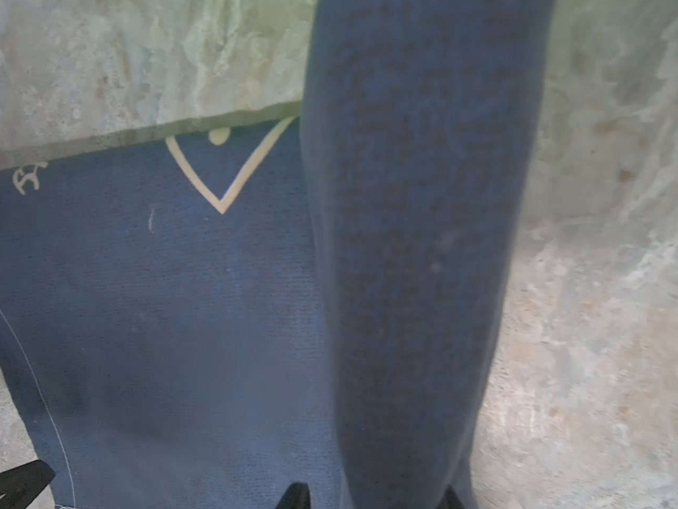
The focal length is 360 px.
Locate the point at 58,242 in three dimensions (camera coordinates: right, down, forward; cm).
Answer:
(-15.8, -0.5, 22.0)

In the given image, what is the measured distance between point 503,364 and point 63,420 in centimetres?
29.1

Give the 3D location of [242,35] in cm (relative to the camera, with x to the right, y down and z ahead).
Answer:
(-4.1, -8.8, 17.0)

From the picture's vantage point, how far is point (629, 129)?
0.12 meters

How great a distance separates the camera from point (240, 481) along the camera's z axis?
0.20 m

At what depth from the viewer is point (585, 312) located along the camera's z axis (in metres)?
0.14

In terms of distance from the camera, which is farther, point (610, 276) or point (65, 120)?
point (65, 120)

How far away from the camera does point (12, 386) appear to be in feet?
0.88

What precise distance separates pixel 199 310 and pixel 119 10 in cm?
13.8

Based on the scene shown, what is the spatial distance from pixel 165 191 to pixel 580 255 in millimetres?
194

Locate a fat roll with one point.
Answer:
(425,288)

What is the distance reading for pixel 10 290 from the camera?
0.784ft

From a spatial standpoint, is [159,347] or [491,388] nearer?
[491,388]

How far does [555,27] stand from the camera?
0.418 feet

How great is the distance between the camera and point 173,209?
0.19 m

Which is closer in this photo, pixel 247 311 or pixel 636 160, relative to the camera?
pixel 636 160

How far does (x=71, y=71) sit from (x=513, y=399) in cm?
27.0

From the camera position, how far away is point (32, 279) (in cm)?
23.1
